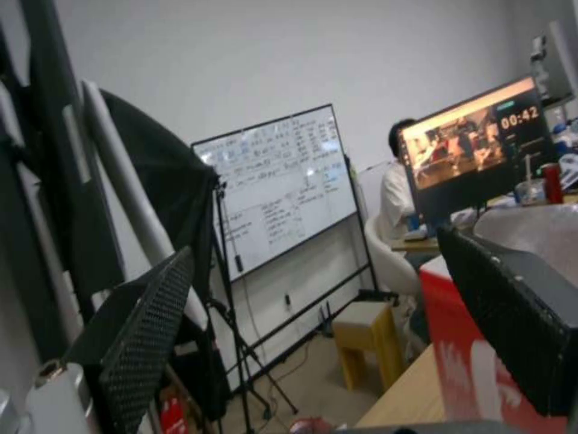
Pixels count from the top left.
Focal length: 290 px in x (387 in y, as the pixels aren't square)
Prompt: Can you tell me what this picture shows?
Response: A tilted view from between two dark gripper fingers shows a room with a whiteboard covered in writing, a monitor with a timer on it, a person in white sitting behind it, and a red and white box nearby.

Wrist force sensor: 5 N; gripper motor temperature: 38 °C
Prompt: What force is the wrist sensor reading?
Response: 5 N

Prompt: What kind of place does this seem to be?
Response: It looks like an indoor workspace or lab with plain, light-coloured walls.

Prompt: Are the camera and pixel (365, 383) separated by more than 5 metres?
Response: no

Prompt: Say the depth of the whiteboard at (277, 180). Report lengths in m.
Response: It's about 2.63 metres away.

